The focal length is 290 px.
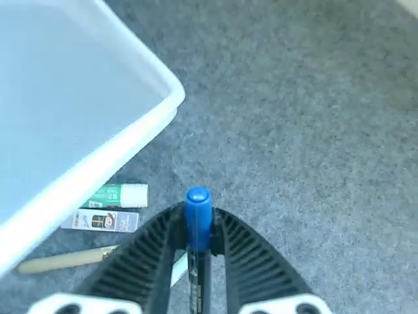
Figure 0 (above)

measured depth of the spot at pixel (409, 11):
352 mm.
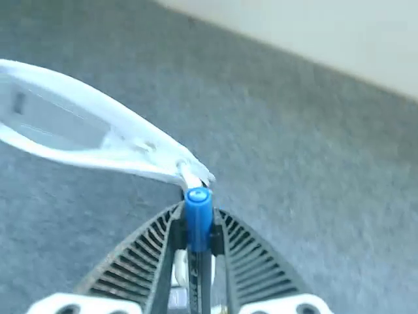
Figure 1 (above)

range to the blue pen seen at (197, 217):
117 mm.
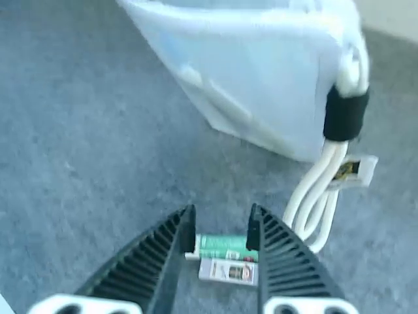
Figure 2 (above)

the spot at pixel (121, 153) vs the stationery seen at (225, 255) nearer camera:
The stationery seen at (225, 255).
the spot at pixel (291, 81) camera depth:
163 mm.
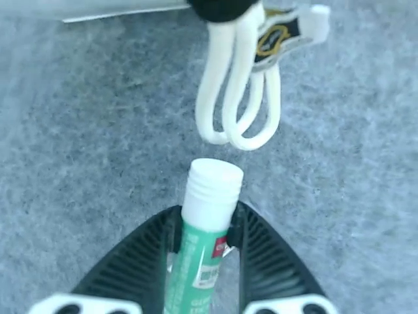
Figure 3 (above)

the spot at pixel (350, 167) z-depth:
165 mm.
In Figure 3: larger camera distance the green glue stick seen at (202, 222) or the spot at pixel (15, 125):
The spot at pixel (15, 125).
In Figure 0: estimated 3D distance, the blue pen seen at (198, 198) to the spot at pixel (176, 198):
162 mm.
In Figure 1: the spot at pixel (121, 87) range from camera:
411 mm.
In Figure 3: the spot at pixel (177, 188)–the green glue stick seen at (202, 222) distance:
75 mm.
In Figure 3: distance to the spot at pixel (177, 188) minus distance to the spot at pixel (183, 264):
68 mm.
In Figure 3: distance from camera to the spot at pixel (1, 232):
210 mm.
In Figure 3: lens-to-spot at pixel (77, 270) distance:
200 mm.
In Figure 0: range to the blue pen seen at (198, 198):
115 mm.
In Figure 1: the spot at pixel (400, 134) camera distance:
402 mm.
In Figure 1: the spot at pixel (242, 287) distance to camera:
84 mm.
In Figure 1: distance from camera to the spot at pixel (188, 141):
381 mm.
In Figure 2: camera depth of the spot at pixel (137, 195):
294 mm.
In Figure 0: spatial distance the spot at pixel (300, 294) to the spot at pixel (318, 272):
234 mm.
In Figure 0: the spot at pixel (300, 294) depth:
79 mm.
